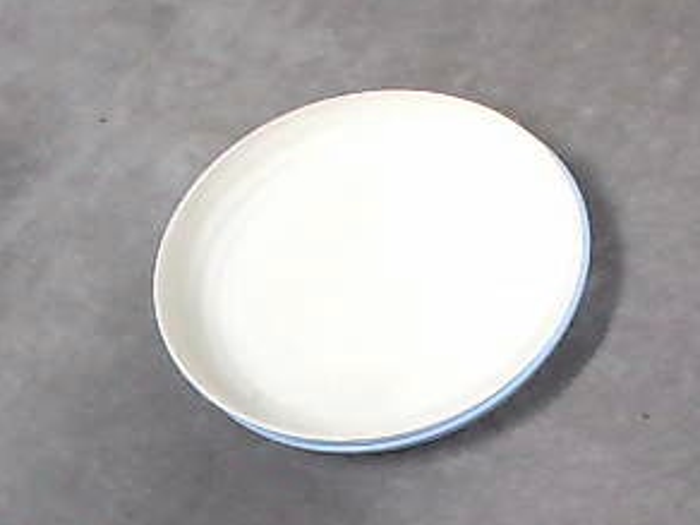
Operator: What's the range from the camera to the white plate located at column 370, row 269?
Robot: 52.5 centimetres
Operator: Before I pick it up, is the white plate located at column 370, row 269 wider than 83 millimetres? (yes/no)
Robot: Yes
